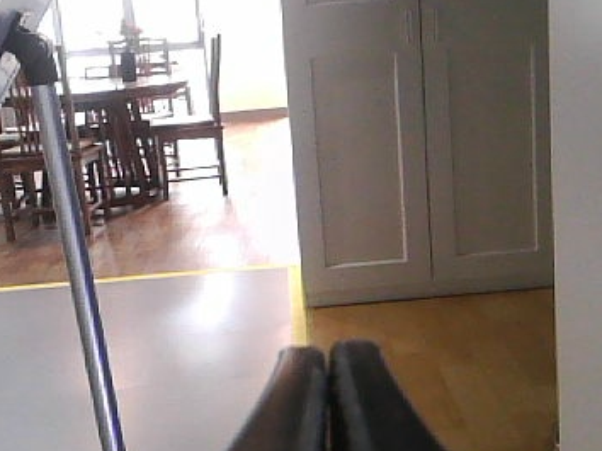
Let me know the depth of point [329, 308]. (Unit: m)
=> 2.649 metres.
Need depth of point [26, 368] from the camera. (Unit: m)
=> 2.675 metres.
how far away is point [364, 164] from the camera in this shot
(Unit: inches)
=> 98.6 inches.
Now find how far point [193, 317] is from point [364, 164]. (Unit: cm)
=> 79.5 centimetres.
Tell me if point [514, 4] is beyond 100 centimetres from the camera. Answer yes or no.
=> Yes.
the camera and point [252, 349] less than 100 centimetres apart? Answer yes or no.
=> No.
